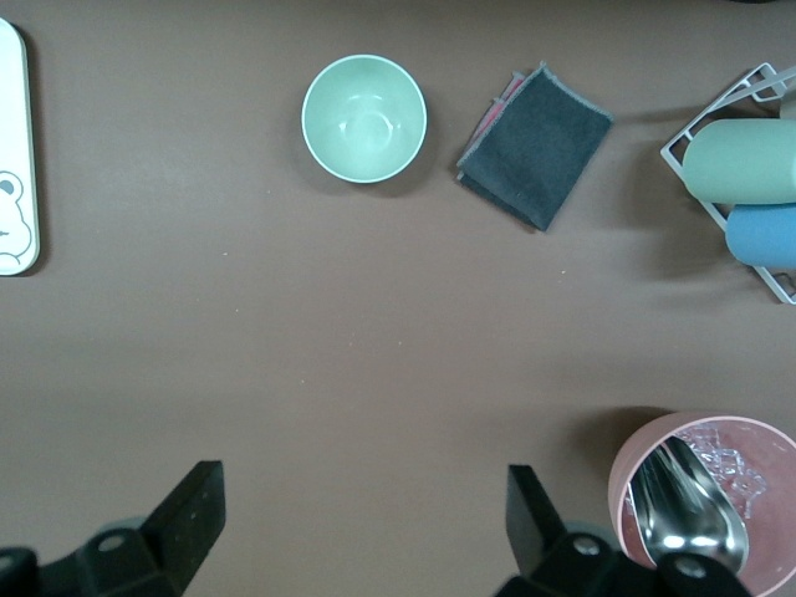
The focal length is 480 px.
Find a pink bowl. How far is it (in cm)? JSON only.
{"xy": [766, 450], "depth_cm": 50.0}
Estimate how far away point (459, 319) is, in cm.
53.8
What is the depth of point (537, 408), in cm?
55.0
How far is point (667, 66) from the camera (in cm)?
50.9
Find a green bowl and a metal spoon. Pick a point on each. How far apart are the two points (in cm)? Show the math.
Green bowl: pixel (363, 112), depth ≈ 50.1 cm
Metal spoon: pixel (687, 513), depth ≈ 49.0 cm
Offset across the image ≈ 53.2 cm
Depth offset = 50.1 − 49.0 = 1.1 cm
Straight-line distance = √(offset across the image² + depth offset²) = √(53.2² + 1.1²) = 53.2 cm
